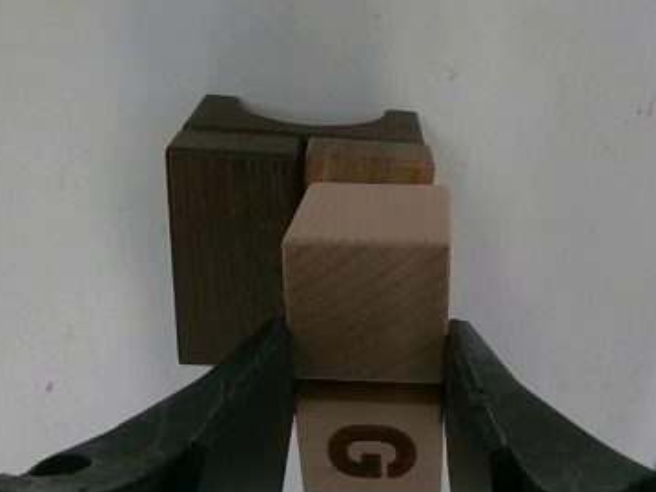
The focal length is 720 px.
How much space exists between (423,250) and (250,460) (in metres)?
0.04

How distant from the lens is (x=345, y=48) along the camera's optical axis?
0.20m

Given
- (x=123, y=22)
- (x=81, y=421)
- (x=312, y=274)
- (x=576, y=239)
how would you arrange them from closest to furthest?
(x=312, y=274) → (x=123, y=22) → (x=576, y=239) → (x=81, y=421)

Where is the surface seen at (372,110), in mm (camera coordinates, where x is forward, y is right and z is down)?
(202, 13, -38)

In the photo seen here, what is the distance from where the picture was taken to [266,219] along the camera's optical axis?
171mm

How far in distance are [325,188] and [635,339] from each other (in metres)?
0.14

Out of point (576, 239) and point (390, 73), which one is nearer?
point (390, 73)

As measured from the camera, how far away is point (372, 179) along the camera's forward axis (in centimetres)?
16.2

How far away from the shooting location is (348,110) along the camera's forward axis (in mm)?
202

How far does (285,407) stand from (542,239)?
0.12m

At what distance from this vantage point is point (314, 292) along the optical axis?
0.13m

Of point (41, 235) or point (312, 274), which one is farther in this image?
point (41, 235)

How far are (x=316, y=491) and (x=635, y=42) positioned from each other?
0.470ft

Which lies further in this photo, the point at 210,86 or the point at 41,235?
the point at 41,235

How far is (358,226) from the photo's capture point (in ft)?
0.42

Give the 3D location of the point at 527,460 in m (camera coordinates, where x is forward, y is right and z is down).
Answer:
(0.075, 0.021, 0.023)

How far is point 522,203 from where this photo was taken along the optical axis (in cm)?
21.3

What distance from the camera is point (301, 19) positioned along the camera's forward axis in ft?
0.63

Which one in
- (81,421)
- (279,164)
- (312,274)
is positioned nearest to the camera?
(312,274)

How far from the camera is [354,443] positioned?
143 mm

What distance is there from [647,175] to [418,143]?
78 millimetres

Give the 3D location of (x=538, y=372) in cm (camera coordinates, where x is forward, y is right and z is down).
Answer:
(24.1, 7.2, 4.4)

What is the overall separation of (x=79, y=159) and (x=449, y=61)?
10.9cm
